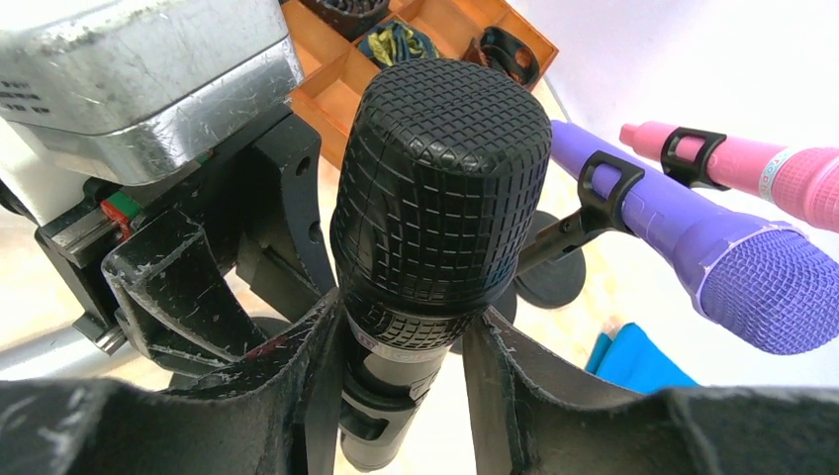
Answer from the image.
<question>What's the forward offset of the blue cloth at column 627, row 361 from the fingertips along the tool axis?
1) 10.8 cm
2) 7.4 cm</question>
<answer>1</answer>
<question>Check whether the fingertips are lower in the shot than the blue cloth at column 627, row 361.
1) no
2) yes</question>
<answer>1</answer>
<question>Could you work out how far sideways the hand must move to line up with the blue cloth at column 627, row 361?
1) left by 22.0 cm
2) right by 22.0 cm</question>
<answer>2</answer>
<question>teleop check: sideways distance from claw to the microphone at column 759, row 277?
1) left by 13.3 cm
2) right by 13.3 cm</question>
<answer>2</answer>
